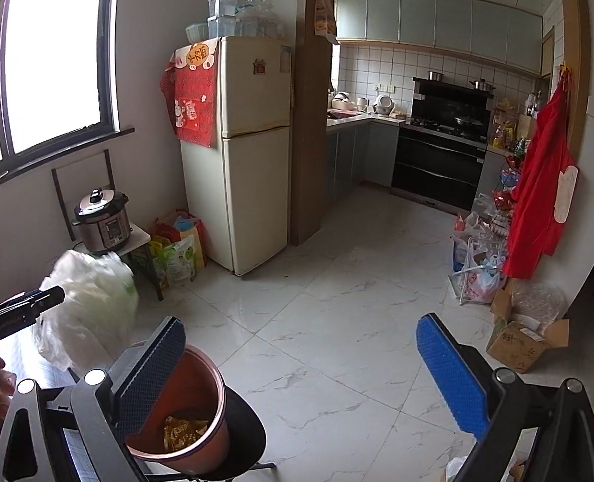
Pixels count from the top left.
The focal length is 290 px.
- the spot at pixel [412, 204] depth value: 2784 mm.
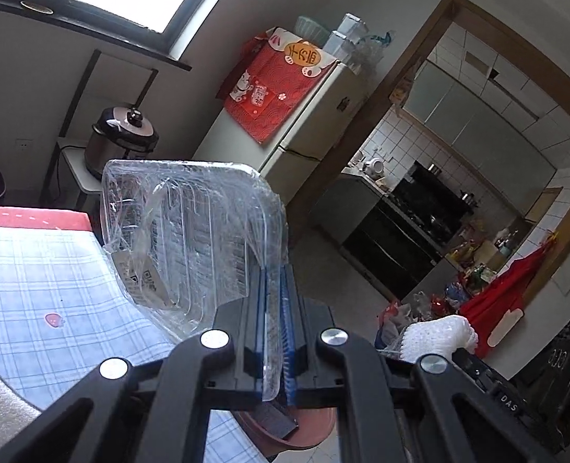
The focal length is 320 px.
- the spot at pixel [384, 165] depth value: 3673 mm.
